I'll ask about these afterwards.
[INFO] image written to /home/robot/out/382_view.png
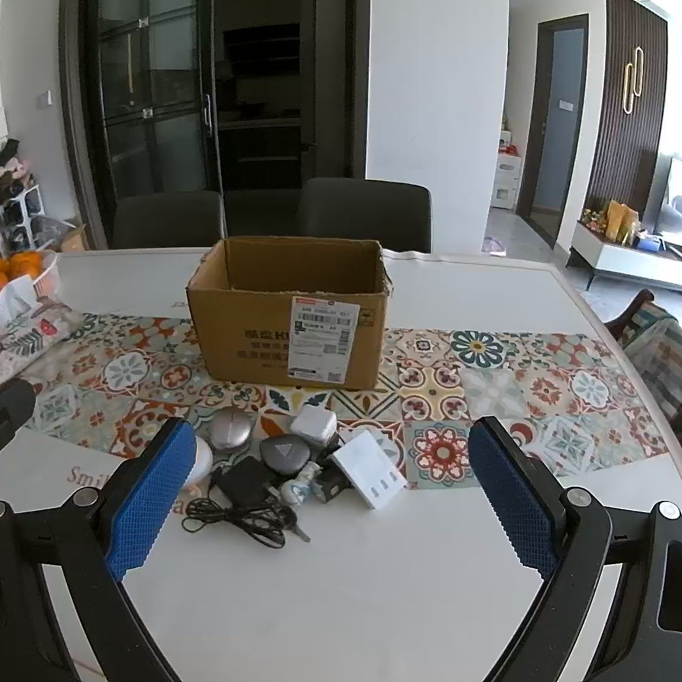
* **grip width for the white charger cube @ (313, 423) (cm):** 4.9
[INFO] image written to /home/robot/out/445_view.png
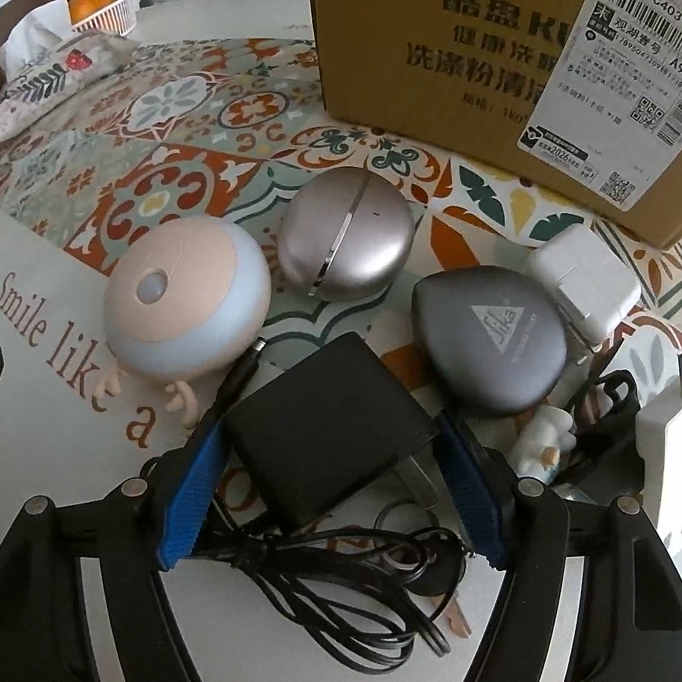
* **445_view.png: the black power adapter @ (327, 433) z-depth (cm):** 9.6
